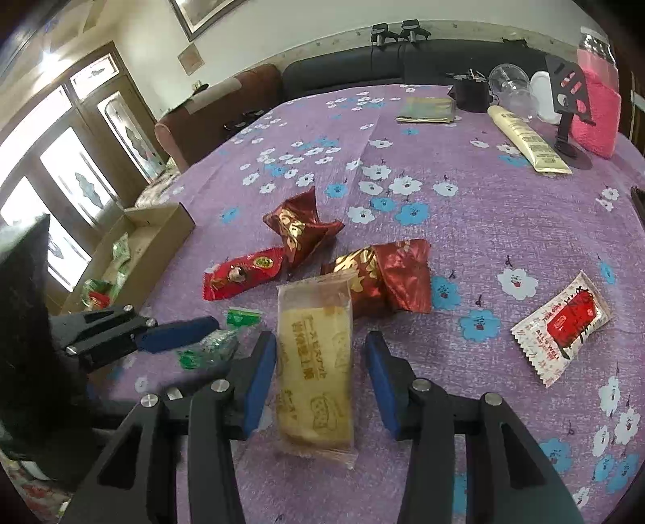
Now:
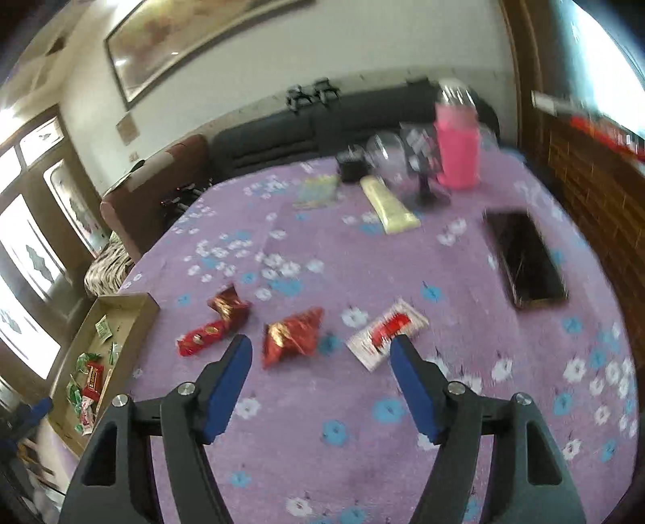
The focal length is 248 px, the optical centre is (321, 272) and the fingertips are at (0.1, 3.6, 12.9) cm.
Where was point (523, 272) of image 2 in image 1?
out of view
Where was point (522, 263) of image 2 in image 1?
out of view
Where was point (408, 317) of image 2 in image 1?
[594, 303]
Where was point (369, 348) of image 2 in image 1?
[549, 346]
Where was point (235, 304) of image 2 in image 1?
[311, 223]
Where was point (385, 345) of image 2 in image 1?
[572, 345]
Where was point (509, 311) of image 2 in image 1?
out of view
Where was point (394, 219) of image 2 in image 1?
[544, 157]
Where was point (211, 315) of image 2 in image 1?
[268, 236]
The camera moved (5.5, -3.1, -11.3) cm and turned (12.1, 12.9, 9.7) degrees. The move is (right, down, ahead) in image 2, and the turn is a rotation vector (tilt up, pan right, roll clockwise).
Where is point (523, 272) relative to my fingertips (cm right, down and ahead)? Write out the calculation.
Match in image 1: out of view, so can't triangulate
Estimated depth ≈ 19.8 cm
Right of the camera ≈ 21.4 cm
Down from the camera ≈ 0.0 cm
Offset = (right, down, depth) − fingertips = (21.4, 0.0, 19.8) − (0.1, 3.6, 12.9) = (21.3, -3.6, 6.9) cm
Between the fingers? no
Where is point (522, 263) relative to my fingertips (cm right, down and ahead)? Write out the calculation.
Match in image 1: out of view, so can't triangulate
Estimated depth ≈ 20.5 cm
Right of the camera ≈ 21.9 cm
Down from the camera ≈ -1.0 cm
Offset = (right, down, depth) − fingertips = (21.9, -1.0, 20.5) − (0.1, 3.6, 12.9) = (21.8, -4.6, 7.6) cm
Between the fingers? no
